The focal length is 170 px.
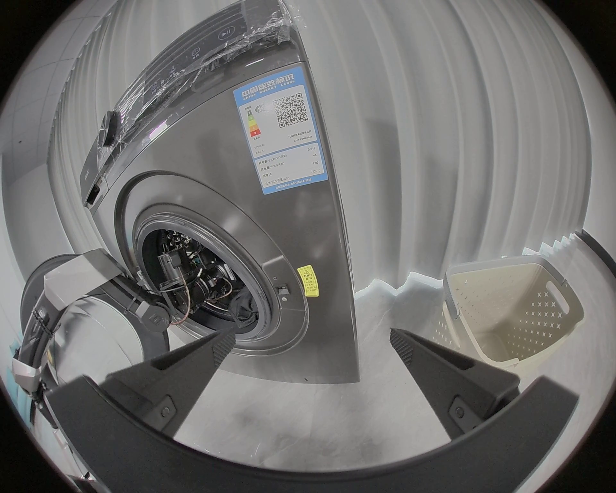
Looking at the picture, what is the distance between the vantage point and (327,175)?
5.89 inches

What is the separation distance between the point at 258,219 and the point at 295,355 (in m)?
0.33

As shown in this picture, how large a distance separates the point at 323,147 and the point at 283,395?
687 millimetres

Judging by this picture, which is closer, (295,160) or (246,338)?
(295,160)

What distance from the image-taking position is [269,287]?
24.6 centimetres

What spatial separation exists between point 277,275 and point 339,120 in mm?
503

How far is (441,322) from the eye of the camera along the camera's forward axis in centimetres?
32.5

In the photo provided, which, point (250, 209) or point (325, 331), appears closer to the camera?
point (250, 209)

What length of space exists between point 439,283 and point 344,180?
66.3cm

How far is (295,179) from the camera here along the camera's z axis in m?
0.15

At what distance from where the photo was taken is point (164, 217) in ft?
0.66

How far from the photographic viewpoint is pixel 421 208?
0.57 meters

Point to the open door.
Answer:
(83, 333)

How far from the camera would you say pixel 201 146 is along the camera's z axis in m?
0.14

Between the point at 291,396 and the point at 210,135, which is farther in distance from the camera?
the point at 291,396

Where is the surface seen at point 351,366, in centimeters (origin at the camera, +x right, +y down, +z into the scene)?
(10.7, 30.2, 35.4)

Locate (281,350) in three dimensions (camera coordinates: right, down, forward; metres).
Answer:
(-0.061, 0.242, 0.344)

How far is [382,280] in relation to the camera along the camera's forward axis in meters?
0.76
